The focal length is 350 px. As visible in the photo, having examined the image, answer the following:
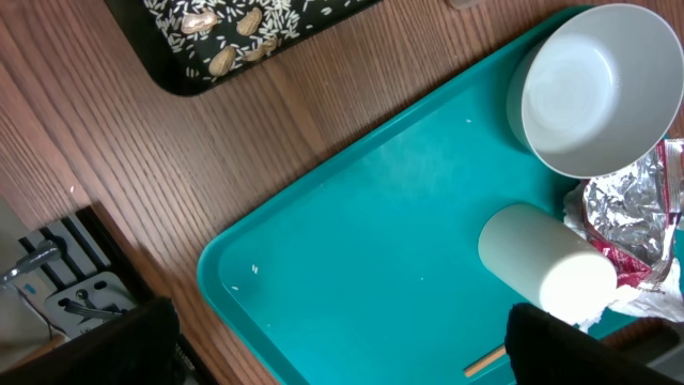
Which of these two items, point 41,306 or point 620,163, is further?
point 41,306

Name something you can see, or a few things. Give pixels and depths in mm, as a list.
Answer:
- cup (545, 266): 245 mm
- black tray (188, 74): 268 mm

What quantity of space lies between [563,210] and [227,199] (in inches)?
12.01

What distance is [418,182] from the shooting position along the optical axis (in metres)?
0.305

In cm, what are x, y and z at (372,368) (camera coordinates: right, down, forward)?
(3.0, 18.1, 35.6)

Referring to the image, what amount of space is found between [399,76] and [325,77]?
0.060 meters

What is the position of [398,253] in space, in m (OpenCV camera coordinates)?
(0.050, 0.056, 0.322)

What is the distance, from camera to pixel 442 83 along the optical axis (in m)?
0.286

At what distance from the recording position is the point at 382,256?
322mm

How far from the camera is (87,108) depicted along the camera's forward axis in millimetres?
274

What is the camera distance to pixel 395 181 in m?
0.303

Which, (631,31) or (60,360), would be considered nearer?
(60,360)

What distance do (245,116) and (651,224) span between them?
13.18 inches

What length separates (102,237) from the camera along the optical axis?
0.966 feet

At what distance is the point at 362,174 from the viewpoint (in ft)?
0.984

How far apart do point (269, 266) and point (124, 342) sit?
249 millimetres

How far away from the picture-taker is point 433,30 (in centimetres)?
27.4

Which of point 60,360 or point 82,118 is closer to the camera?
point 60,360
